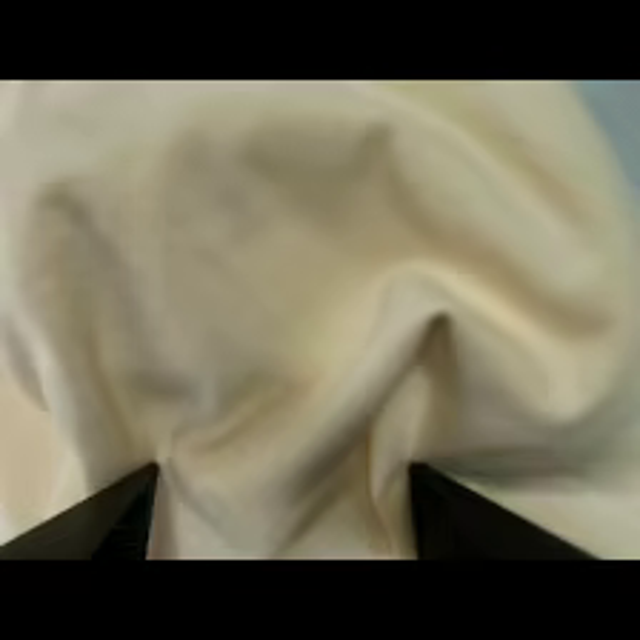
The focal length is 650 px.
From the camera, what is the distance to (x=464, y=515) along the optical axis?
6.32 inches

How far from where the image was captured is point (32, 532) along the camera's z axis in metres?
0.141

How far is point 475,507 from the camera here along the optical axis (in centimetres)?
16.4

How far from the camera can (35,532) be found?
0.141 metres

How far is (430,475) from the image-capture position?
0.182 metres

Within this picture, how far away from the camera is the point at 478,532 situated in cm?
15.1

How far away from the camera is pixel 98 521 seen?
0.509 feet
